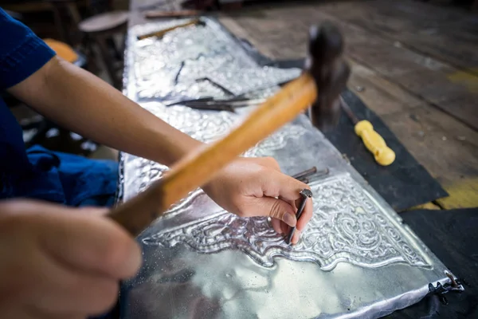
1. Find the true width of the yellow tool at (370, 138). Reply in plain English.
In reality, the yellow tool at (370, 138) is 3cm wide.
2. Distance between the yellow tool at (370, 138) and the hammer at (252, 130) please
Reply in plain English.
The Euclidean distance from the yellow tool at (370, 138) to the hammer at (252, 130) measures 41cm.
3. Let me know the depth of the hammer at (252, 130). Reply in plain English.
Measured from the camera, the hammer at (252, 130) is 30cm away.
